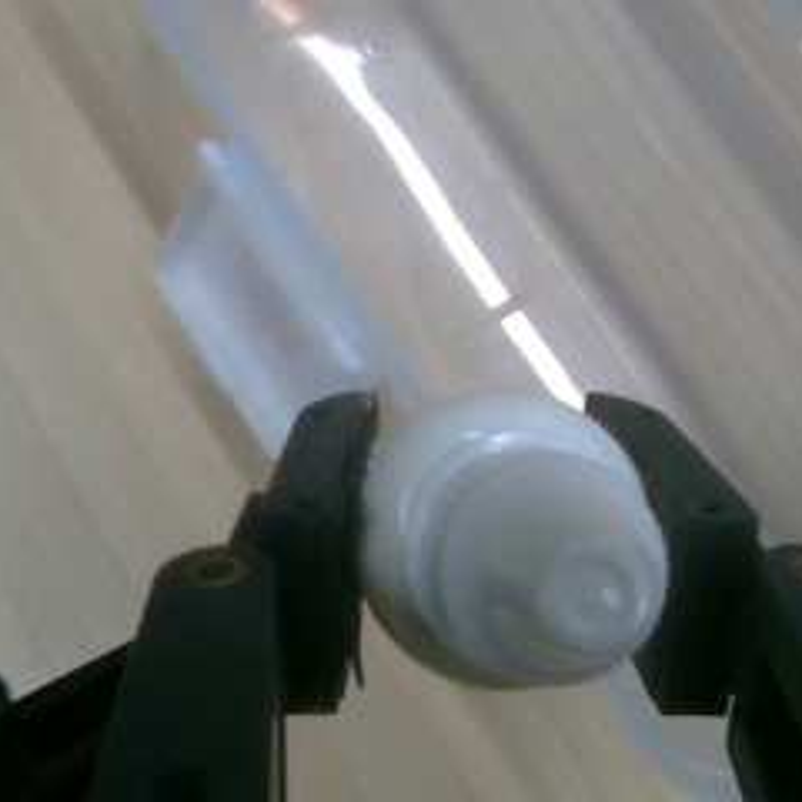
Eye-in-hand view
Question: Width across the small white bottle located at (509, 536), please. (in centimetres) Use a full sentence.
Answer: The real width of the small white bottle located at (509, 536) is roughly 3.2cm.

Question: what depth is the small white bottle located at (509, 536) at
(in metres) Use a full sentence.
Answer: The small white bottle located at (509, 536) appears at a camera distance of 0.072m.

